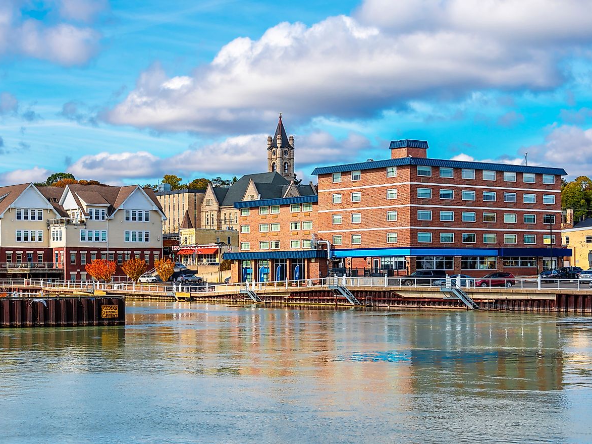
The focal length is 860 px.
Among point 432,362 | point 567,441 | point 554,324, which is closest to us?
point 567,441

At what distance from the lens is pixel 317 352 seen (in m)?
40.8

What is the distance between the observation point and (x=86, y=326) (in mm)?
52737

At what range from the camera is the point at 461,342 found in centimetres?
4549

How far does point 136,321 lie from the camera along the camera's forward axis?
64129 mm

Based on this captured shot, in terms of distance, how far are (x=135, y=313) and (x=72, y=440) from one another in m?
55.7

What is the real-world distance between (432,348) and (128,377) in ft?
54.7

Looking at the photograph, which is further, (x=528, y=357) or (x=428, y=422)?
(x=528, y=357)

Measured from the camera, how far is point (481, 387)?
29.0 m

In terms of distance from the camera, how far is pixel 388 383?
3002 cm

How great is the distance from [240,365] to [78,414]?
1161 centimetres

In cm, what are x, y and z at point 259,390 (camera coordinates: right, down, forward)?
(-120, 556, 2852)

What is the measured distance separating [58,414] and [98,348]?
18.0m

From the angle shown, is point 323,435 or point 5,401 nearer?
point 323,435

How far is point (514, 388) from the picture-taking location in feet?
94.4

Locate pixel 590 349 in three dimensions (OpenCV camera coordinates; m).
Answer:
(14.03, 6.07, 41.32)

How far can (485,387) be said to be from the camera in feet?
95.1

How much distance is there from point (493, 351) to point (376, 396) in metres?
15.0

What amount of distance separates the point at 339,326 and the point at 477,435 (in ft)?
121

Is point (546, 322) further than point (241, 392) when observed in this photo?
Yes

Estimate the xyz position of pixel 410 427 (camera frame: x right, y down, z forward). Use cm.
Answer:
(299, 536, 2257)

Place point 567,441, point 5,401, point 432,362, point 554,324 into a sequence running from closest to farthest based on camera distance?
point 567,441
point 5,401
point 432,362
point 554,324

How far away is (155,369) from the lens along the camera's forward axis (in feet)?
113
